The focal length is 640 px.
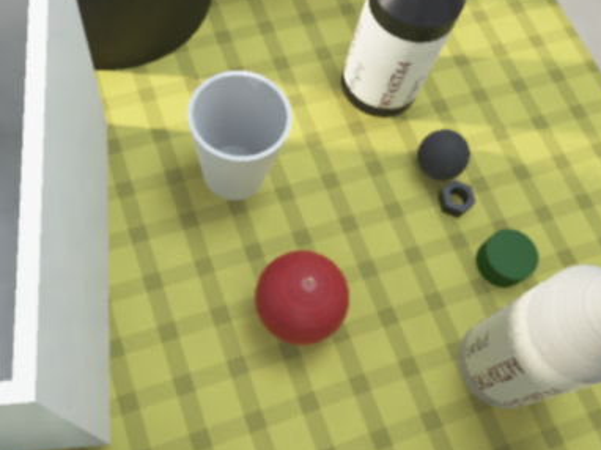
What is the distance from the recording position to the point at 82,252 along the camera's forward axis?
14.63 inches

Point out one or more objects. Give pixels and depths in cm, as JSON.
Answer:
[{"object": "ball", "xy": [442, 154], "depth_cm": 52.5}, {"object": "cup", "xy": [238, 129], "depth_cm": 52.3}]

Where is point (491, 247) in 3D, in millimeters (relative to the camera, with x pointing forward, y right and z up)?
(517, 150, -18)

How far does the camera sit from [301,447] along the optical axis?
457 millimetres

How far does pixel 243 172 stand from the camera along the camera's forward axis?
46.5 centimetres

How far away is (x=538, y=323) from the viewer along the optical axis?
15.08 inches

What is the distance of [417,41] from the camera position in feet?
1.59

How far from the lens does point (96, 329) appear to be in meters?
0.41

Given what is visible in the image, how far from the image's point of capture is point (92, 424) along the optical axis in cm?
36.9

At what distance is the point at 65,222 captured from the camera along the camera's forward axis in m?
0.32
